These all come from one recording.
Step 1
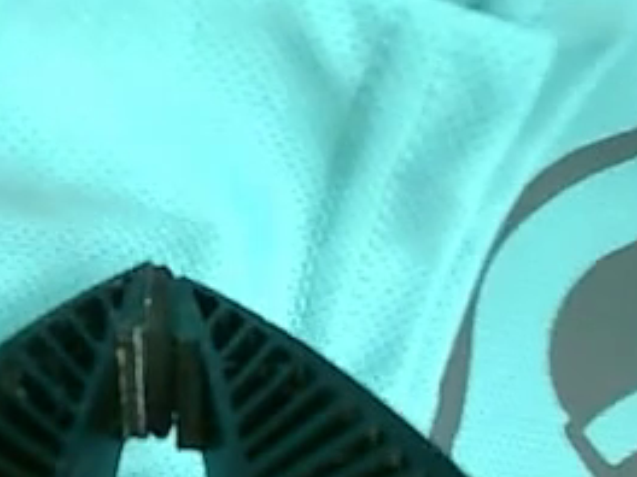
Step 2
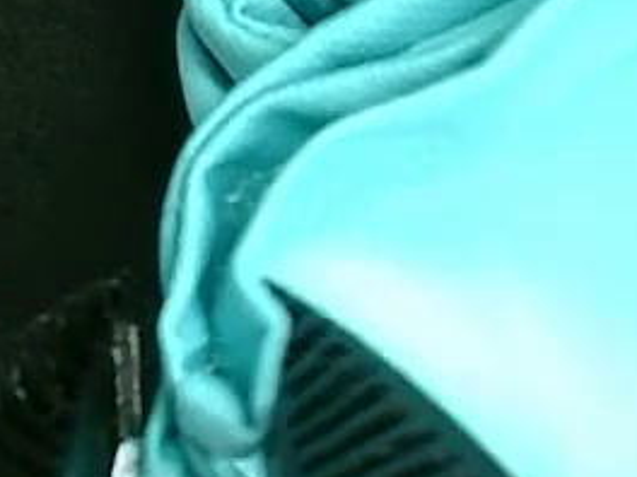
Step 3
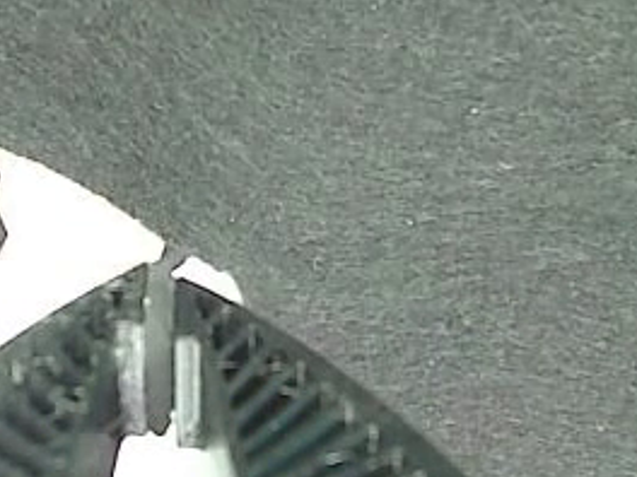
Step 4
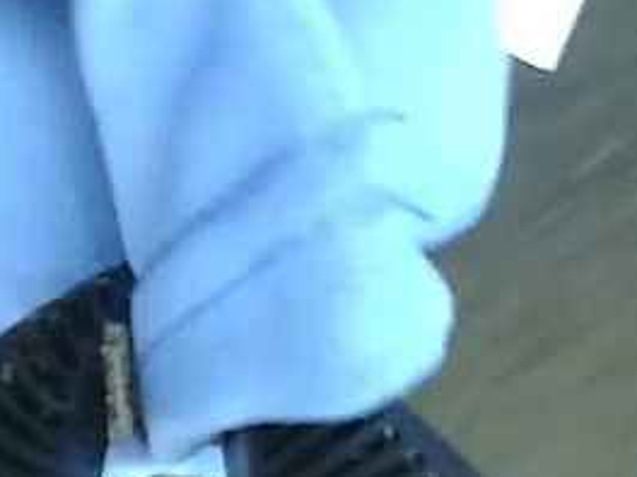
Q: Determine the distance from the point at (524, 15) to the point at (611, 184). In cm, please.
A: 3.6 centimetres
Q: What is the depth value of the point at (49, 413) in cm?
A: 10.5 centimetres
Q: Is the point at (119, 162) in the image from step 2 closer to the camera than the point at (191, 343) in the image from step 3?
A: no
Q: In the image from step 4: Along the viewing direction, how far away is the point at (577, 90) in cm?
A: 17.3 centimetres
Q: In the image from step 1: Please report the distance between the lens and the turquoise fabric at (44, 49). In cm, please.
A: 12.8 centimetres
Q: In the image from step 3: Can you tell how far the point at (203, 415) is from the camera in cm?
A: 11.7 centimetres
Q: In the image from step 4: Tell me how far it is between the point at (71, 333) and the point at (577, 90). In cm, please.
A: 9.3 centimetres
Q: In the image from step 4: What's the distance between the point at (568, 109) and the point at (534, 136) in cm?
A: 0.7 centimetres
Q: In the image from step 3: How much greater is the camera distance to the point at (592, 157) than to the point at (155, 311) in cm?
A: 6.8 centimetres
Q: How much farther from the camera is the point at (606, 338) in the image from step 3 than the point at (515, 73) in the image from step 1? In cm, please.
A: 8.2 centimetres
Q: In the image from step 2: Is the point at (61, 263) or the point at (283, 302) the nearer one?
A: the point at (283, 302)
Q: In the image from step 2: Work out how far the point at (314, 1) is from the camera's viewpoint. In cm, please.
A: 13.2 centimetres
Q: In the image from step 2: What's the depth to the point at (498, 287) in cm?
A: 14.9 centimetres
